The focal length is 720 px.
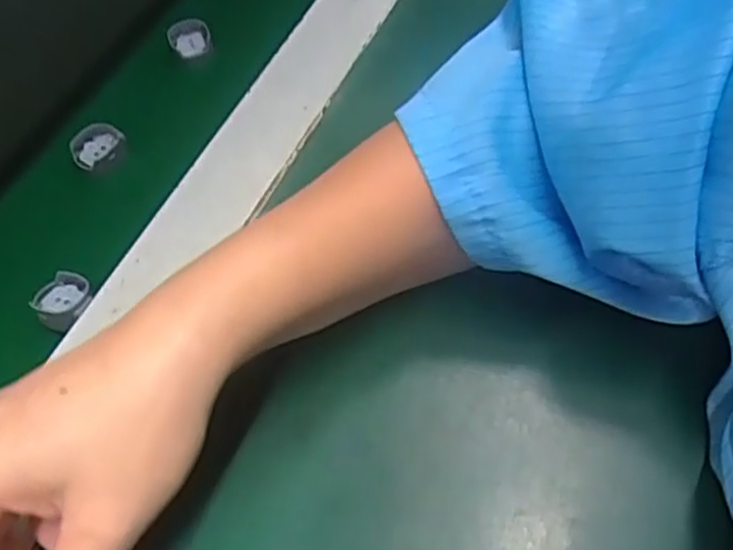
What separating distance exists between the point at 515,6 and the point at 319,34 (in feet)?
0.53

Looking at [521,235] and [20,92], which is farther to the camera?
[20,92]

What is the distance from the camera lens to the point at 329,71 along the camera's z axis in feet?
1.44

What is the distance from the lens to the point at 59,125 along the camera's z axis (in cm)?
102.9

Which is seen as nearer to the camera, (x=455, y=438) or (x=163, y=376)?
(x=163, y=376)

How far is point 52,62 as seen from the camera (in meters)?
0.94

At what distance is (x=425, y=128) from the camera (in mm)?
276

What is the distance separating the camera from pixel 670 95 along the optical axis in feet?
0.76

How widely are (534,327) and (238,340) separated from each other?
0.13 metres

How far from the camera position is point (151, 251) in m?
0.35

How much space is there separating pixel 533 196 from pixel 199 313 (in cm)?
13.7

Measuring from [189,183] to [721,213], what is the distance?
25.3 cm

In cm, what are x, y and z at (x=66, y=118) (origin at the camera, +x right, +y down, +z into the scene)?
(-42.3, -22.0, 102.3)

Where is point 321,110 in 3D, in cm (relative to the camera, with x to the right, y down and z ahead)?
(-2.5, -9.0, 39.9)

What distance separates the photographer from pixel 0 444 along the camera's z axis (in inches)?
8.37

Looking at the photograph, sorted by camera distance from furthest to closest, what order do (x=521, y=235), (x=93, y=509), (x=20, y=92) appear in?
(x=20, y=92), (x=521, y=235), (x=93, y=509)

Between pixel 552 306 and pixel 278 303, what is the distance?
0.12m

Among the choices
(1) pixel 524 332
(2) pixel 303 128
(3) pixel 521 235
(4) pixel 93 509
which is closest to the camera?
(4) pixel 93 509

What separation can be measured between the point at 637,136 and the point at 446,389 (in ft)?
0.41

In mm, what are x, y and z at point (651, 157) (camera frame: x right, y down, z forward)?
(93, -38, 235)

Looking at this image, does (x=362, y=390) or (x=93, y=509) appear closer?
(x=93, y=509)

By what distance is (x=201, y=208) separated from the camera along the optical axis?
366mm

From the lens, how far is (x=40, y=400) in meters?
0.22
